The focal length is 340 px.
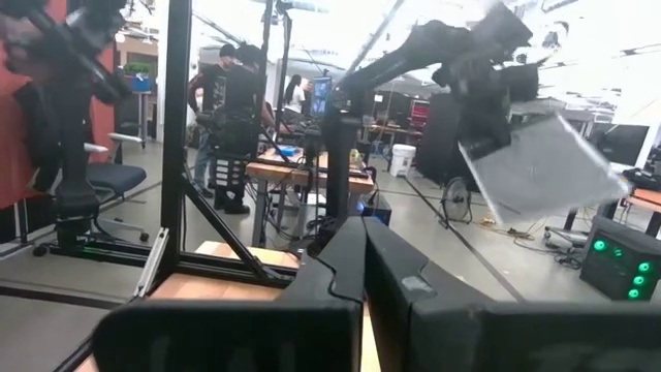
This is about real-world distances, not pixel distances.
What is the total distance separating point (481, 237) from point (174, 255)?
3923 mm

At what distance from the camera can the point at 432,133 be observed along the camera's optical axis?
5.328 metres

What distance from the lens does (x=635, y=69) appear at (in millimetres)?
4301

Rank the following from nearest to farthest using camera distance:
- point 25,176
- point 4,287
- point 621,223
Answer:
point 4,287, point 25,176, point 621,223

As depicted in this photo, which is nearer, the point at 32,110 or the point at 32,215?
the point at 32,110

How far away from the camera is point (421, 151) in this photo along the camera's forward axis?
549.4 centimetres

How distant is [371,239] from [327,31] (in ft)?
15.574

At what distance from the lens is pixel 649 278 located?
2.835 meters

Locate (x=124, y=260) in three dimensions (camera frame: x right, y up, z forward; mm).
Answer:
(-479, -180, 772)

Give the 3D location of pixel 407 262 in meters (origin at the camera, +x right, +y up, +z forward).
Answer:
(0.018, -0.018, 0.075)

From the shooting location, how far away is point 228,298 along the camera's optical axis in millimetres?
708

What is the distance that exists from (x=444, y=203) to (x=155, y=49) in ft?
15.288

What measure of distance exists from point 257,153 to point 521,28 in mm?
1929

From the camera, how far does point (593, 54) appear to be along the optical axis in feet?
14.981

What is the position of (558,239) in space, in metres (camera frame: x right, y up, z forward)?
(2.910, -0.704, 4.189)

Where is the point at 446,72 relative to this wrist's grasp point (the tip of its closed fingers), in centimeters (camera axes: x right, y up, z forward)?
(19.5, 21.2, 47.0)

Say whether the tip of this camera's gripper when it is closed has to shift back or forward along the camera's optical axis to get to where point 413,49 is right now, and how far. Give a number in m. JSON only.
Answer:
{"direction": "forward", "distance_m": 0.488}

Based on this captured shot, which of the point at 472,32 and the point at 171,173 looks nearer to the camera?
the point at 472,32

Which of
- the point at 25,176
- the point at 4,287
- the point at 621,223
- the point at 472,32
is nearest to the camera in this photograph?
the point at 472,32

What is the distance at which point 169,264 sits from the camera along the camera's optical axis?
762 millimetres

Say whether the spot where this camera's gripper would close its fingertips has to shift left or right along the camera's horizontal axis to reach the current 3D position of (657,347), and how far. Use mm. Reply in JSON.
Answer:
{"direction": "right", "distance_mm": 23}

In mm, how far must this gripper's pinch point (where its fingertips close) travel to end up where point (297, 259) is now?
828

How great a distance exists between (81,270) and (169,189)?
1.975 m

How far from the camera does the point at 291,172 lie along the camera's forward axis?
2.026 metres

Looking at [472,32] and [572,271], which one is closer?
[472,32]

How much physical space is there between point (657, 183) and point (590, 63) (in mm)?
2280

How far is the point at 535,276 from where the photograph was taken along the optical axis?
3160mm
